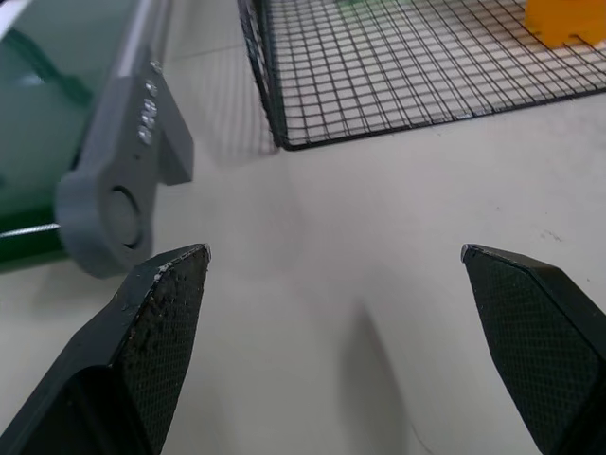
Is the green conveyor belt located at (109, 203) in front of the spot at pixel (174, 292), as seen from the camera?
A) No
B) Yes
A
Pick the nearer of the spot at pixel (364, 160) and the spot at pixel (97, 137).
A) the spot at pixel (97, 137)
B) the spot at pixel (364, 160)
A
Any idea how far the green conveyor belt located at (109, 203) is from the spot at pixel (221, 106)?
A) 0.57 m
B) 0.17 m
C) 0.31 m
B
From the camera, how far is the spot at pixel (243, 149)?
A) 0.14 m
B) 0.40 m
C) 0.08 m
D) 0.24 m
D
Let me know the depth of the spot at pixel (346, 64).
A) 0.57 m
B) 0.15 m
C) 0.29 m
C
